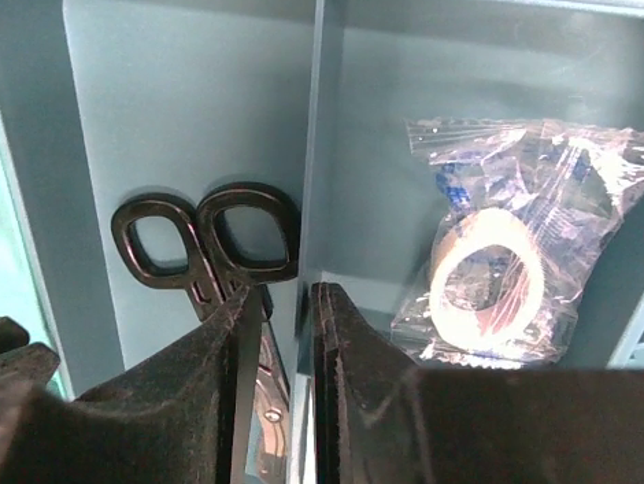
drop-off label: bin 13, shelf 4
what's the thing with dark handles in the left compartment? a pair of scissors
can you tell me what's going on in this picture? a dark gripper is over a grey-blue tray with two compartments, one holding dark-handled scissors and the other a roll of tape in a clear plastic bag.
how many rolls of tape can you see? there's one roll of tape.
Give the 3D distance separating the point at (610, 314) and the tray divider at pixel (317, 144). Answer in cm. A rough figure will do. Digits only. 8
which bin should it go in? it should go in bin 13.
